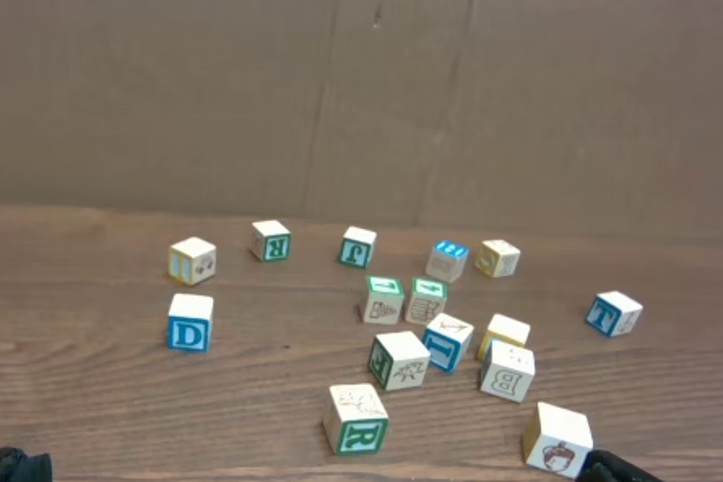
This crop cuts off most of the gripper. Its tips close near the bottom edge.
Question: How far sideways must you move the gripper to be aligned with the green-edged cube near (270, 242)?
Answer: 22 millimeters left.

